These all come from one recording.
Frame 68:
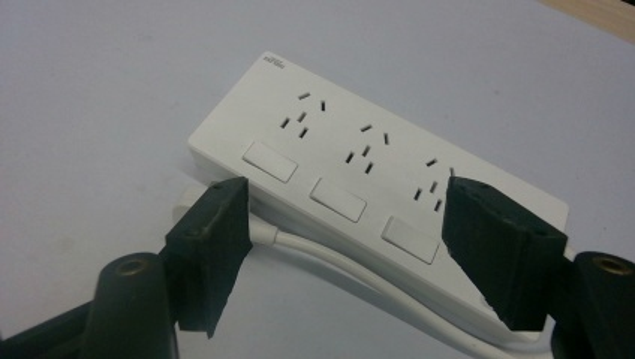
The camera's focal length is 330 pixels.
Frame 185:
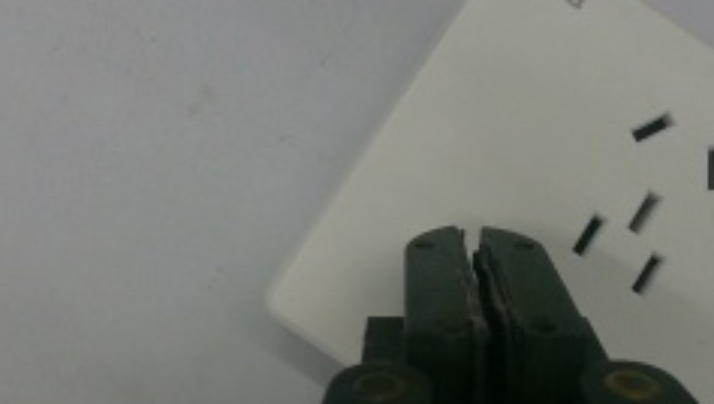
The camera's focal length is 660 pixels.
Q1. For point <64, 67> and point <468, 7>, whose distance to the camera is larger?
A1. Point <64, 67>.

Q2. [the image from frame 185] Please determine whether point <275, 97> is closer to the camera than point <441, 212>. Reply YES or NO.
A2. NO.

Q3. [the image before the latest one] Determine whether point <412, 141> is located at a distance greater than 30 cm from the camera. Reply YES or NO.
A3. NO.

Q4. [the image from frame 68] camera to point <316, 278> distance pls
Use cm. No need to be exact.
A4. Roughly 19 cm.

